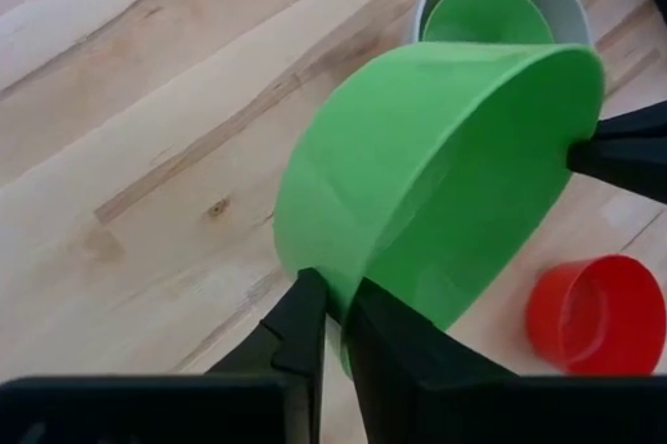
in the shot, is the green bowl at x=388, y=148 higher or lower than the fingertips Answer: higher
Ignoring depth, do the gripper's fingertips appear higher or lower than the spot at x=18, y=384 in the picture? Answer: higher
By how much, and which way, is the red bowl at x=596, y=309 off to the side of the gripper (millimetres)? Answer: right by 277 millimetres
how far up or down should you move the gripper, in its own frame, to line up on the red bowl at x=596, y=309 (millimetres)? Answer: down by 162 millimetres
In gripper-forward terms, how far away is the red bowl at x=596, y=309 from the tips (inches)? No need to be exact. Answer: 10 inches
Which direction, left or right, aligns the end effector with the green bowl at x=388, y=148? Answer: right
